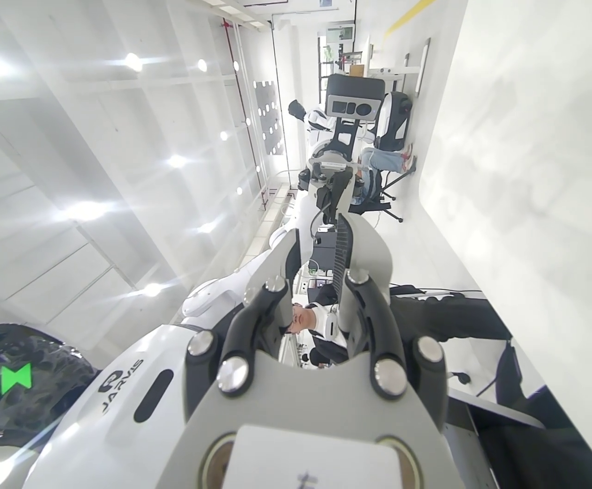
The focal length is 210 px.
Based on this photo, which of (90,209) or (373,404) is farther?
(90,209)

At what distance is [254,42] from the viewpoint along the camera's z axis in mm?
5351

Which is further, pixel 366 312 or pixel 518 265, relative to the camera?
pixel 518 265

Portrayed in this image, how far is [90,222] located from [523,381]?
14.927ft

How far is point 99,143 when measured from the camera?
2.959 meters

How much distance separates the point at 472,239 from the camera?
0.295 metres

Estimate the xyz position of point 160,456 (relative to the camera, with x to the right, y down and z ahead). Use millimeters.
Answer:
(-214, 319, 287)

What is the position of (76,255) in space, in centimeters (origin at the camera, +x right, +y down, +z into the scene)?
(-329.3, 37.7, 286.3)

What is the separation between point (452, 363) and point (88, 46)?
5648 mm

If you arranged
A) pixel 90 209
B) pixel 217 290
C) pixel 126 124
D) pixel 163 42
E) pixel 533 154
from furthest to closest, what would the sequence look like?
pixel 163 42
pixel 126 124
pixel 90 209
pixel 217 290
pixel 533 154

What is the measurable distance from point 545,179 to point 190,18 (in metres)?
6.493

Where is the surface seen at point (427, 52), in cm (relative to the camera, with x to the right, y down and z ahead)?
(110.7, -171.3, 200.9)

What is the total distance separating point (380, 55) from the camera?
145.88 inches

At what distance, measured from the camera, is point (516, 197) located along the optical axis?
0.228 meters

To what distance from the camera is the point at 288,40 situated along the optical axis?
5.255 meters

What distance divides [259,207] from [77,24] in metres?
4.393

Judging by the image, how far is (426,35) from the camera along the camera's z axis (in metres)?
2.036

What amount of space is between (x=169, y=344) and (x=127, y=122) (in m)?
4.385

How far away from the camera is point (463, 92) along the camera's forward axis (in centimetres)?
33.4

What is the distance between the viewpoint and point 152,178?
3576mm

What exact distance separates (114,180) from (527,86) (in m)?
4.370

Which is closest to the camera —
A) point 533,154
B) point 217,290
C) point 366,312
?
point 366,312

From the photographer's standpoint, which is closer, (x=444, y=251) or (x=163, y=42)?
(x=444, y=251)
